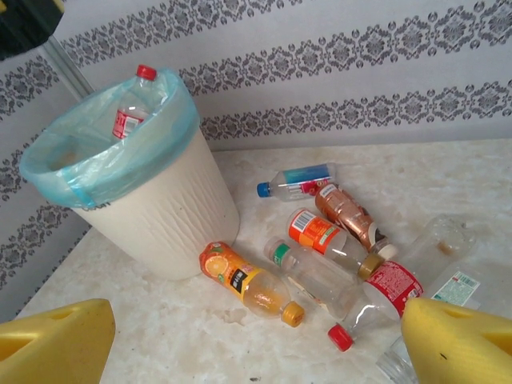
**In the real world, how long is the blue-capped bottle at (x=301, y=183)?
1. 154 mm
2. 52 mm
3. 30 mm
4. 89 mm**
1

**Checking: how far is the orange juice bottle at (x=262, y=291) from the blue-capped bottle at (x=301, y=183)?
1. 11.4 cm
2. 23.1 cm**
2

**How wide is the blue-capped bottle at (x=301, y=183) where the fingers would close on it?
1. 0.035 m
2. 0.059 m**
2

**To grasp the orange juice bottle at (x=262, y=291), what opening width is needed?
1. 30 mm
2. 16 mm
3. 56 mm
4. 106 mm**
3

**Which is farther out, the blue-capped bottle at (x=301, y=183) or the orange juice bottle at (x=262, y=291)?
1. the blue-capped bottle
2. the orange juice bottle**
1

